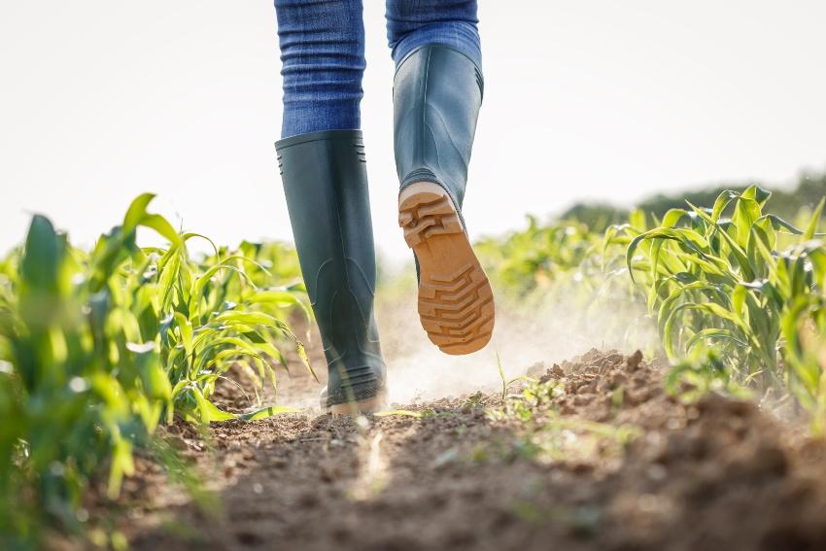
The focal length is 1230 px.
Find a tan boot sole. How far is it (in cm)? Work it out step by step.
Pixel: (445, 271)
Edges: (418, 182), (470, 351)
Apparent span = √((470 − 418)² + (351 − 182)²) = 177 px
Physical span ≈ 23.3 cm
Distance = focal length × physical span ÷ apparent span = 1230 × 23.3 ÷ 177 = 161.9 cm
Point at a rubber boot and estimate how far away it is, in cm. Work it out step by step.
Pixel: (439, 193)
Edges: (428, 45), (454, 351)
Apparent span = √((454 − 428)² + (351 − 45)²) = 307 px
Physical span ≈ 41.3 cm
Distance = focal length × physical span ÷ apparent span = 1230 × 41.3 ÷ 307 = 165.5 cm
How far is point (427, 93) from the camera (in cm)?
167.1
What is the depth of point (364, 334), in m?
1.75
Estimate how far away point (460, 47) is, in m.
1.74
